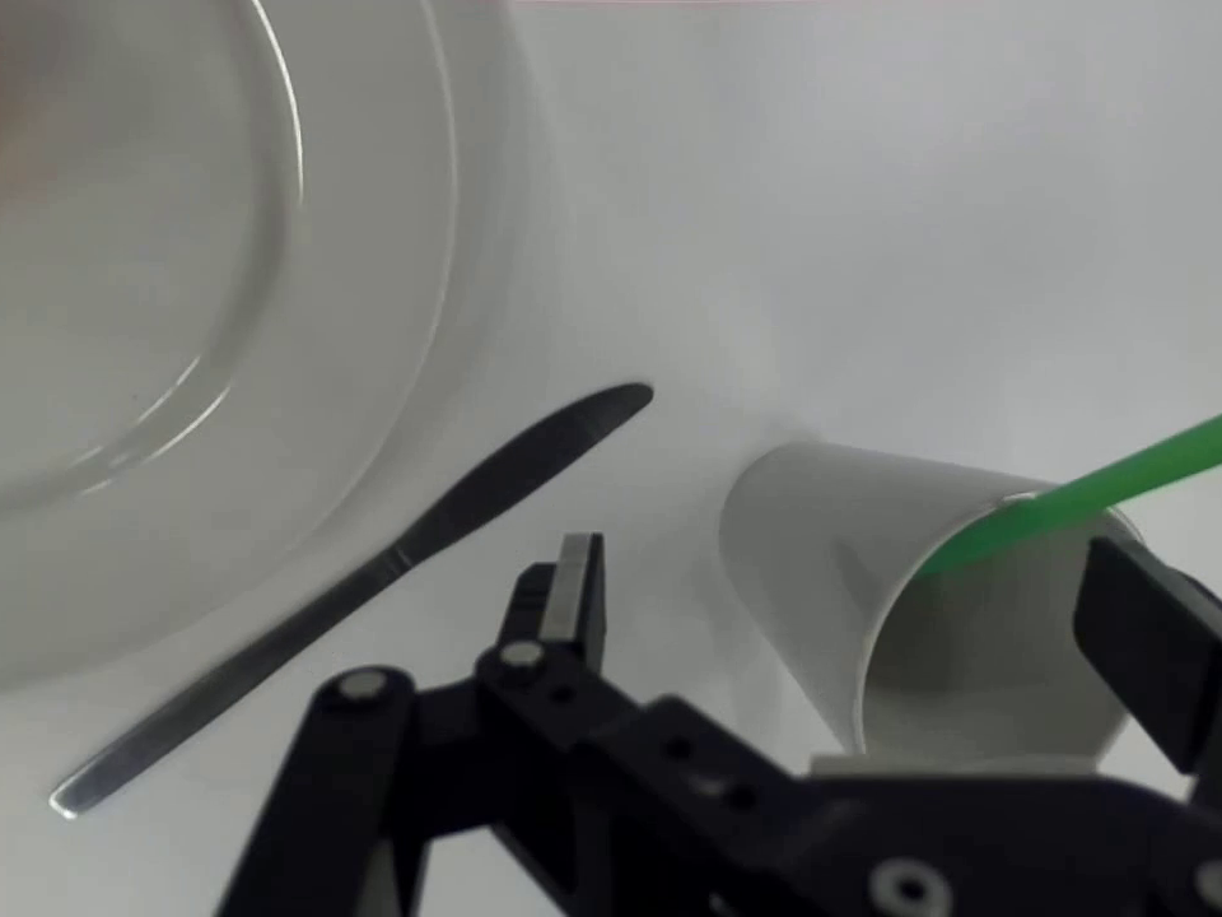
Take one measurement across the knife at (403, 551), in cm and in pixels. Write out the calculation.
Real size ~ 20.3 cm
Endpoints: (54, 806), (636, 382)
Size in the image = sqrt((636 - 54)**2 + (806 - 382)**2) = 720 px
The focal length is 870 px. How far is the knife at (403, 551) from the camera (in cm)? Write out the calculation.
Depth = focal length * real size / size in the image = 870 * 20.3 / 720 = 24.5 cm
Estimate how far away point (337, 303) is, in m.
0.218
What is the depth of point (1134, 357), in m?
0.335
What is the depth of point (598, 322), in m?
0.260
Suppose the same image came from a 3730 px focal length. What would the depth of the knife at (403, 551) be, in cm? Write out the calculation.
Depth = focal length * real size / size in the image = 3730 * 20.3 / 720 = 105.2 cm
